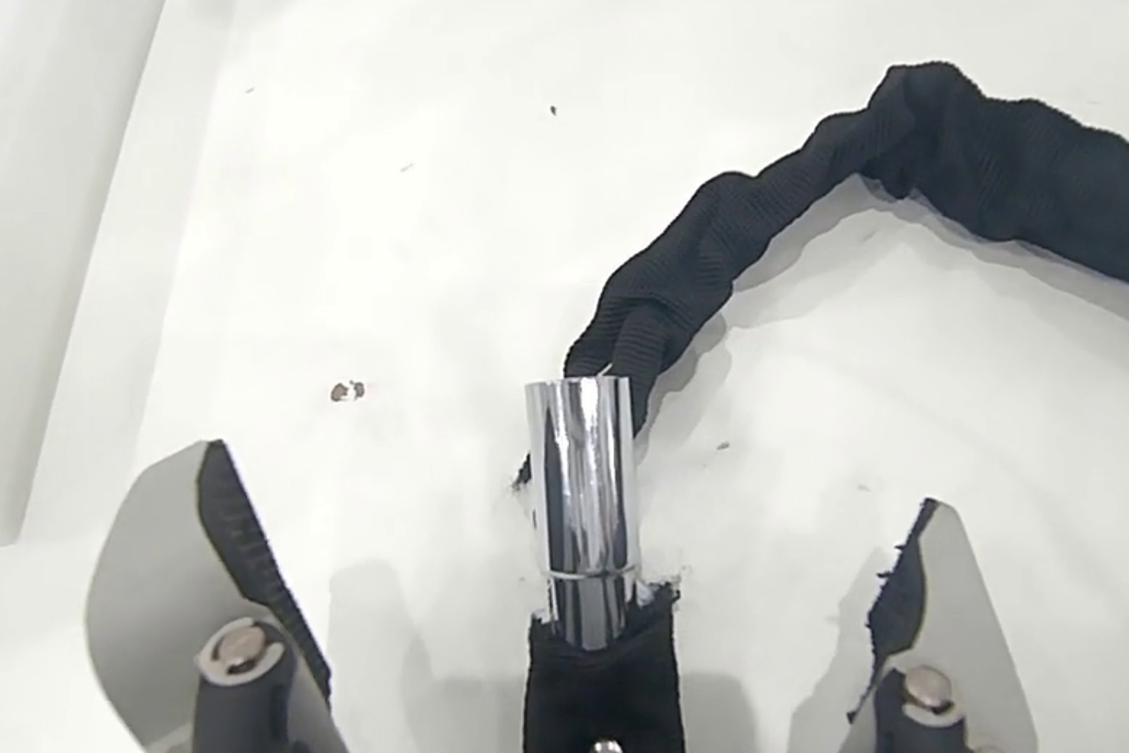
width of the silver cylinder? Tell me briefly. About 1.8 cm, judging by the image.
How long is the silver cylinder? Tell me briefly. around 4.5 cm
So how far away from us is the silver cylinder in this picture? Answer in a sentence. That's 11.6 cm.
